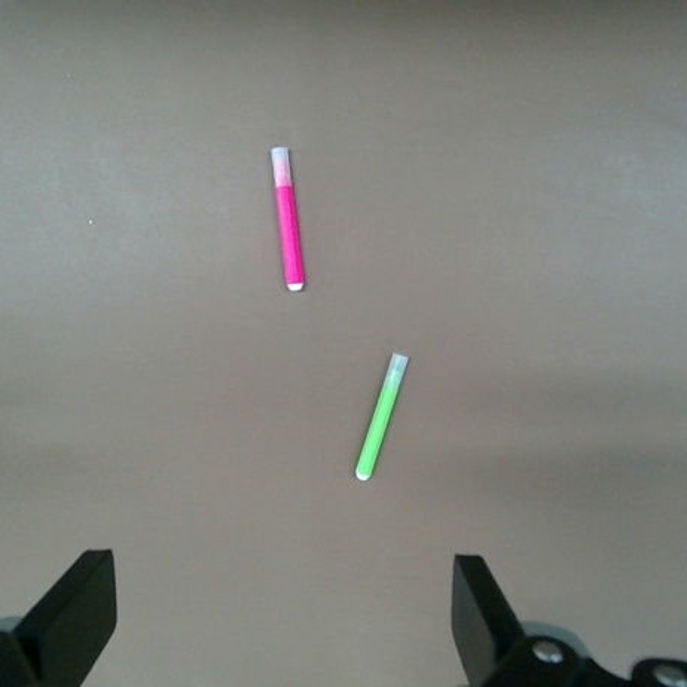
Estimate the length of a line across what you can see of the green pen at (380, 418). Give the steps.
True size ≈ 13.2 cm
Edge pixels: (361, 478), (401, 354)
Apparent size = √((401 - 361)² + (478 - 354)²) = 130 px
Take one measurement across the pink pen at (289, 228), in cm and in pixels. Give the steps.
True size ≈ 13.3 cm
Edge pixels: (280, 147), (296, 290)
Apparent size = √((296 - 280)² + (290 - 147)²) = 144 px
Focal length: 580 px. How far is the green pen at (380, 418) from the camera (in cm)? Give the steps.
Distance = focal length × true size / apparent size = 580 × 13.2 / 130 = 58.9 cm
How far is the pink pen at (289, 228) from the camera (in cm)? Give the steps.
Distance = focal length × true size / apparent size = 580 × 13.3 / 144 = 53.6 cm
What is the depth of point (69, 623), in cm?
12.2
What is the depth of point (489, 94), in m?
0.525
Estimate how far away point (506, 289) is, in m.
0.551
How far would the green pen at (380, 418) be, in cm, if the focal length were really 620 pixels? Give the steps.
Distance = focal length × true size / apparent size = 620 × 13.2 / 130 = 63.0 cm
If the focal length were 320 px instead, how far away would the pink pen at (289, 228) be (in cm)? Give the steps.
Distance = focal length × true size / apparent size = 320 × 13.3 / 144 = 29.6 cm
